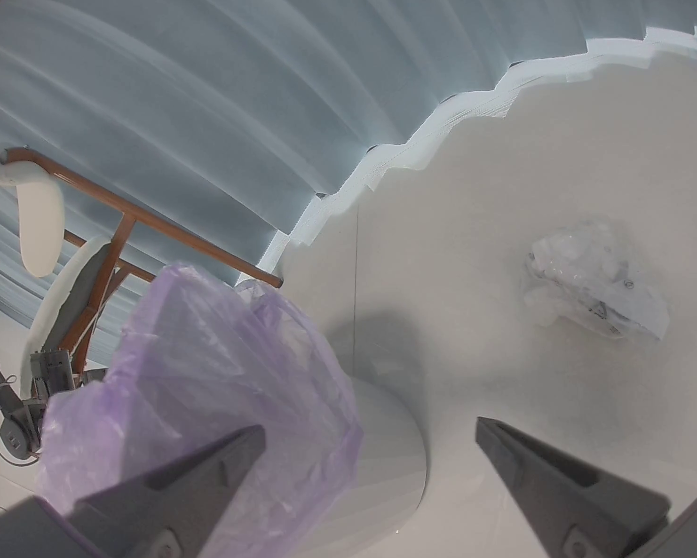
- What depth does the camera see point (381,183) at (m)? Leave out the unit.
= 0.526
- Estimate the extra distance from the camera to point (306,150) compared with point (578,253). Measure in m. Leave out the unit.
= 0.371
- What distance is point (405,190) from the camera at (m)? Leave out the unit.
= 0.447
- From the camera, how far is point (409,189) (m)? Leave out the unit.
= 0.437
